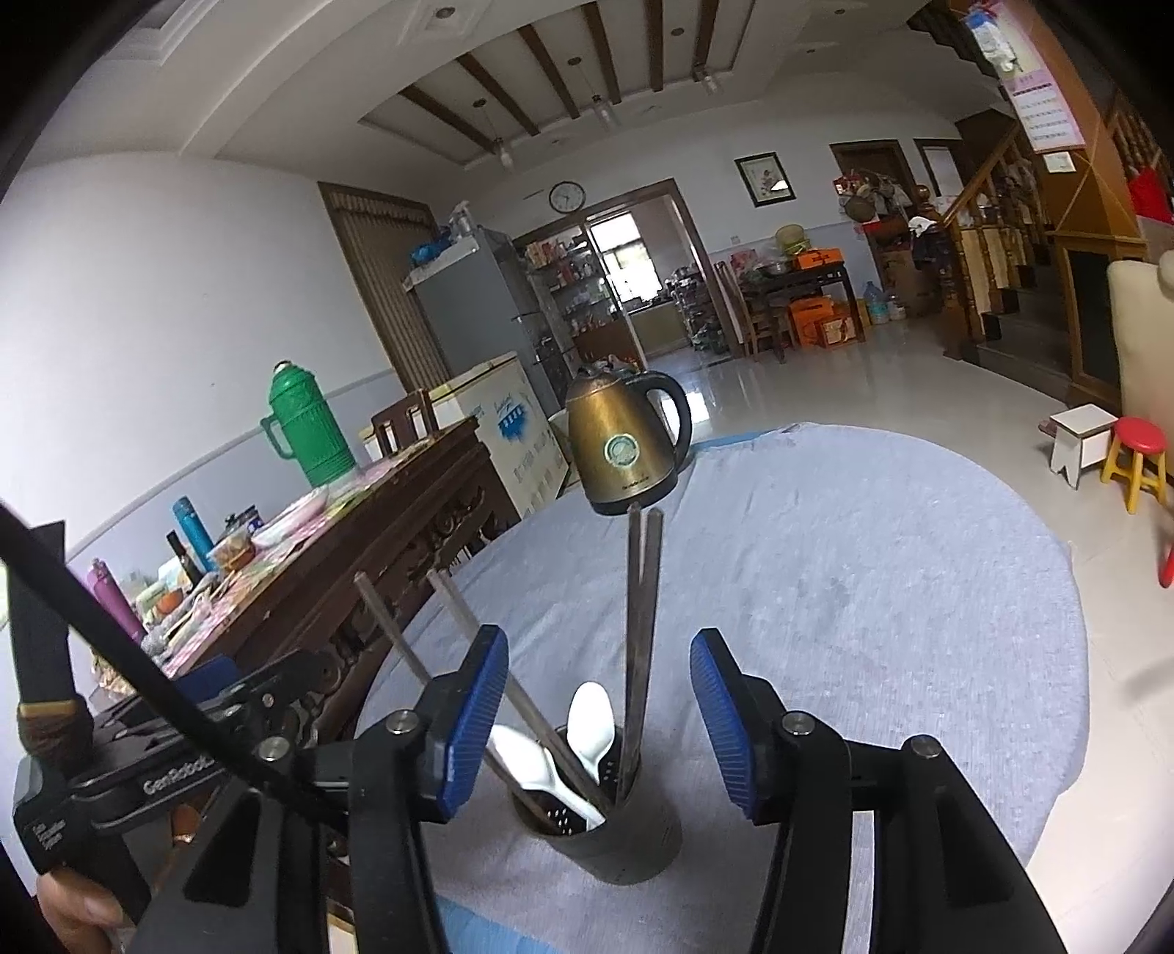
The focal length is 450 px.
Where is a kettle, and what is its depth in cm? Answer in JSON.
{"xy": [625, 455], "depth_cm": 64.4}
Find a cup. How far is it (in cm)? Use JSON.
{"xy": [633, 846], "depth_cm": 18.0}
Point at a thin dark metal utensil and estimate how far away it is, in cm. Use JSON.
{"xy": [365, 588], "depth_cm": 18.9}
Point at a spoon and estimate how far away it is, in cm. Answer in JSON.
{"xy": [588, 720], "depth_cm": 21.7}
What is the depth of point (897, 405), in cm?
195.7
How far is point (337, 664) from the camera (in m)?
0.500
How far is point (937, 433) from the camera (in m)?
1.575
